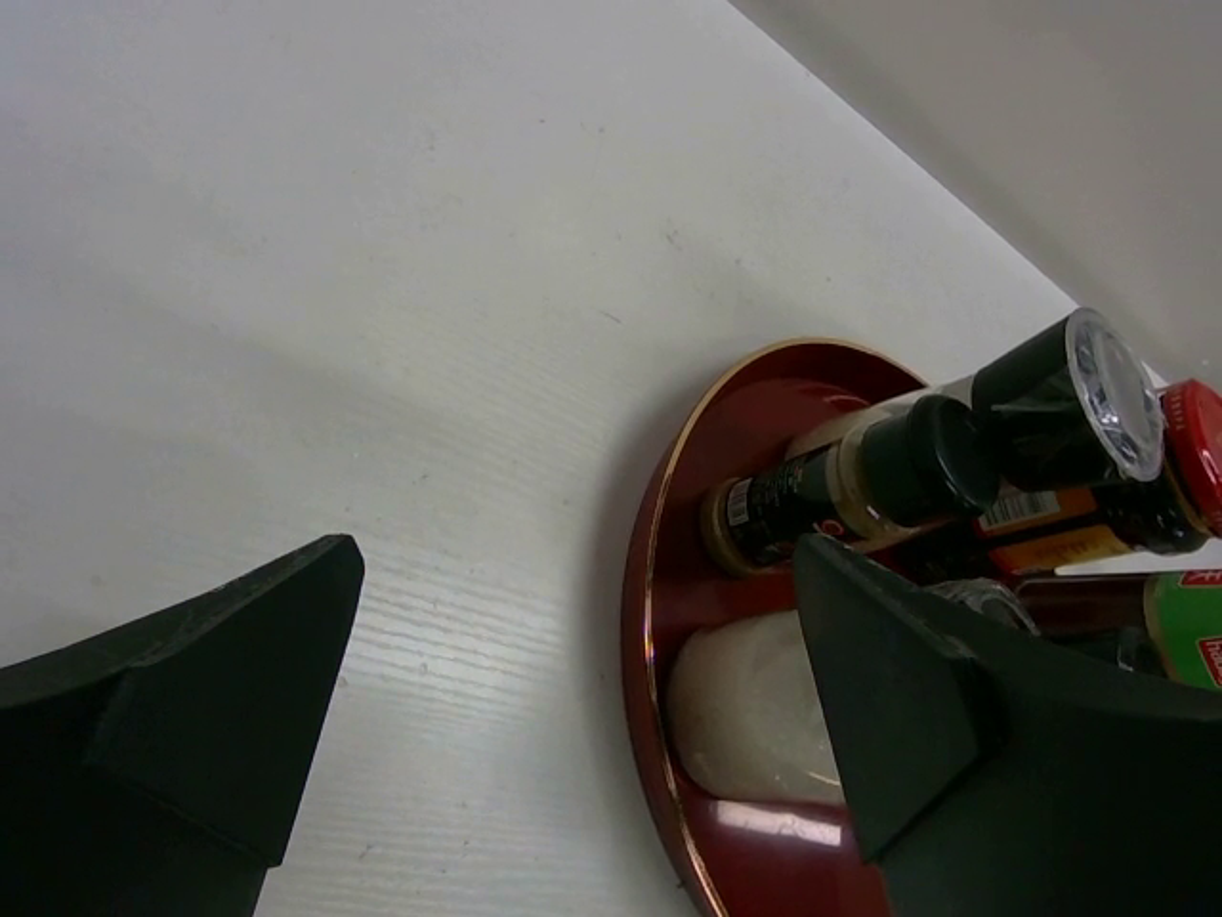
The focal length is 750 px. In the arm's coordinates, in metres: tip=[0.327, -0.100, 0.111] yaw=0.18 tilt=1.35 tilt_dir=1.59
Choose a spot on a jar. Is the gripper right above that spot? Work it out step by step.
Jar: at (905, 472)
Spot straight below the gripper: (394, 635)
Gap right in the image ≈ 0.118 m
Gap up in the image ≈ 0.045 m
Image right, in the arm's axes = (cos(yaw), sin(yaw)) = (cos(0.18), sin(0.18)) = (0.984, 0.179)
Image up, in the arm's axes = (-sin(yaw), cos(yaw)) = (-0.179, 0.984)
Move = gap right × image right + gap up × image up = 0.118 × (0.984, 0.179) + 0.045 × (-0.179, 0.984) = (0.108, 0.065) m
Target = tip + move = (0.327, -0.100) + (0.108, 0.065) = (0.435, -0.035) m
Distance to move = √(0.108² + 0.065²) = 0.126 m
Lined up (within 0.02 m)? 0.126 ≥ 0.02, so no
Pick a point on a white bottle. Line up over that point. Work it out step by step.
White bottle: at (749, 734)
Spot straight below the gripper: (394, 635)
Gap right in the image ≈ 0.103 m
Gap up in the image ≈ -0.027 m
Image right, in the arm's axes = (cos(yaw), sin(yaw)) = (cos(0.18), sin(0.18)) = (0.984, 0.179)
Image up, in the arm's axes = (-sin(yaw), cos(yaw)) = (-0.179, 0.984)
Move = gap right × image right + gap up × image up = 0.103 × (0.984, 0.179) + (-0.027) × (-0.179, 0.984) = (0.106, -0.008) m
Target = tip + move = (0.327, -0.100) + (0.106, -0.008) = (0.433, -0.108) m
Distance to move = √(0.106² + (-0.008)²) = 0.106 m
Lined up before the move (within 0.02 m)? 0.106 ≥ 0.02, so no
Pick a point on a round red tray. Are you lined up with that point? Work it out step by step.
Round red tray: at (749, 858)
Spot straight below the gripper: (394, 635)
Gap right in the image ≈ 0.139 m
Gap up in the image ≈ -0.065 m
Image right, in the arm's axes = (cos(yaw), sin(yaw)) = (cos(0.18), sin(0.18)) = (0.984, 0.179)
Image up, in the arm's axes = (-sin(yaw), cos(yaw)) = (-0.179, 0.984)
Move = gap right × image right + gap up × image up = 0.139 × (0.984, 0.179) + (-0.065) × (-0.179, 0.984) = (0.148, -0.039) m
Target = tip + move = (0.327, -0.100) + (0.148, -0.039) = (0.475, -0.139) m
Distance to move = √(0.148² + (-0.039)²) = 0.153 m
Lined up (within 0.02 m)? 0.153 ≥ 0.02, so no
